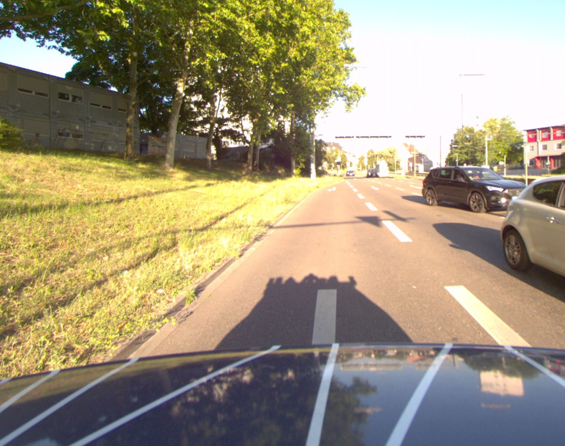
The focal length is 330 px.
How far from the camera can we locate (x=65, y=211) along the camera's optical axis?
8887 millimetres

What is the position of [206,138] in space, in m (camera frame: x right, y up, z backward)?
(-9.05, 10.54, -42.32)

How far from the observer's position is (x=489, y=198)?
10105 mm

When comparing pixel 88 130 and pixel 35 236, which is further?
pixel 88 130

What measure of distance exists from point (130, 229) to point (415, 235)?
6.91 meters

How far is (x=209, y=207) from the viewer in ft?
45.5

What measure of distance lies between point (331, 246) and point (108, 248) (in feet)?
14.5

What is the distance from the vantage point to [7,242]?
6.43 m

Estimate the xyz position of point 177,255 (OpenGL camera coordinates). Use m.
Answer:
(-1.99, -0.59, -7.19)

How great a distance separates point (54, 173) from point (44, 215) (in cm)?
557

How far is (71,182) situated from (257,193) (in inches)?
406

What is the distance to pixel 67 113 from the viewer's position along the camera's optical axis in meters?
28.3

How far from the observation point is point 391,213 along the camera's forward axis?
40.3 feet

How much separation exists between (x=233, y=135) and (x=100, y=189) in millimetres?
36543

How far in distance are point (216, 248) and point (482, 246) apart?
227 inches

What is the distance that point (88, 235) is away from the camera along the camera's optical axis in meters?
7.66

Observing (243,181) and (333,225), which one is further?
(243,181)

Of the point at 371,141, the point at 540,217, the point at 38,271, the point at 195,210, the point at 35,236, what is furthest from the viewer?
the point at 371,141

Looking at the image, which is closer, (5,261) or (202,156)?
(5,261)

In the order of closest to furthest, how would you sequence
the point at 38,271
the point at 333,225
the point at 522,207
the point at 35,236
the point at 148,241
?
the point at 522,207 < the point at 38,271 < the point at 35,236 < the point at 148,241 < the point at 333,225

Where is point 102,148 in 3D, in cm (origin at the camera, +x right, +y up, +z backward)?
(-1505, 655, -3095)

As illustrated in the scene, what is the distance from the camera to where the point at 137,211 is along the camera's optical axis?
10.6 metres

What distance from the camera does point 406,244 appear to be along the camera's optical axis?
7.27 m
